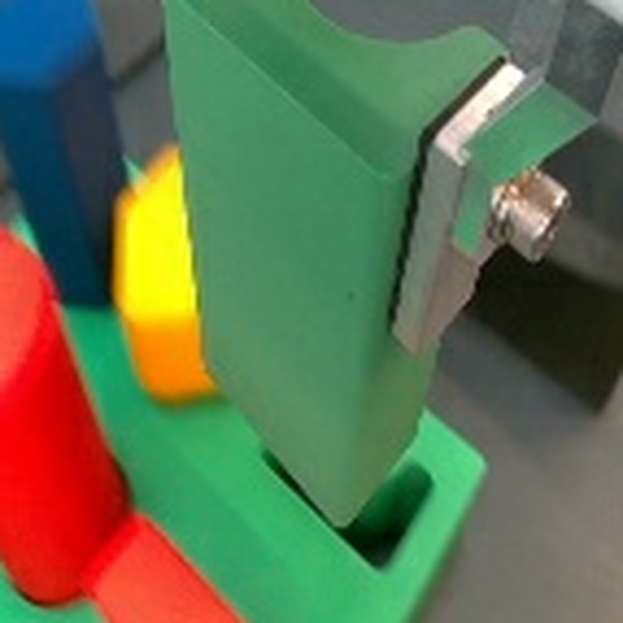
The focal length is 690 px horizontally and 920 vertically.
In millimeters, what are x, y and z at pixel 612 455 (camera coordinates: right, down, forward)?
(143, 52, 334)

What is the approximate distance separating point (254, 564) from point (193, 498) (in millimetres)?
32

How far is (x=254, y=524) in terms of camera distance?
0.262 m

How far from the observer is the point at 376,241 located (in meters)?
0.117

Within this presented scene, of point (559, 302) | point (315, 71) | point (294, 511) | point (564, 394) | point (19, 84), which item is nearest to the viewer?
point (315, 71)

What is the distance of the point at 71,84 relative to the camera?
23.8 cm

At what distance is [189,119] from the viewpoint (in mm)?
146

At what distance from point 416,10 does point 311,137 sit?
0.405 metres

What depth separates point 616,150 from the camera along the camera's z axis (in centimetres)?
38.2

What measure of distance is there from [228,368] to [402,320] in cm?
7.2

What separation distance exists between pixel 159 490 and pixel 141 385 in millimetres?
38

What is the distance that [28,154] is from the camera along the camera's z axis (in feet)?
0.817

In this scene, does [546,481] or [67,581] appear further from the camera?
[546,481]

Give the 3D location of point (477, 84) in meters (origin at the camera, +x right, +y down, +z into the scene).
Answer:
(0.029, -0.030, 0.123)

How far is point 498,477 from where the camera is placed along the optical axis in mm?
329

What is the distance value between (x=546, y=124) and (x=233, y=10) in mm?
60

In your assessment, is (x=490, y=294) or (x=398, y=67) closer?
(x=398, y=67)

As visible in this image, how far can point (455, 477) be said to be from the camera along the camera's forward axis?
0.273 meters

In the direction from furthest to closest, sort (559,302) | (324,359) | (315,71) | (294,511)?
(559,302)
(294,511)
(324,359)
(315,71)

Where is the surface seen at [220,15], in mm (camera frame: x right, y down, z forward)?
(-17, -42, 128)

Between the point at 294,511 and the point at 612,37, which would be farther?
the point at 294,511

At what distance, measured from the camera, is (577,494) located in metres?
0.325

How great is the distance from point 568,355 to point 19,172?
0.844 feet
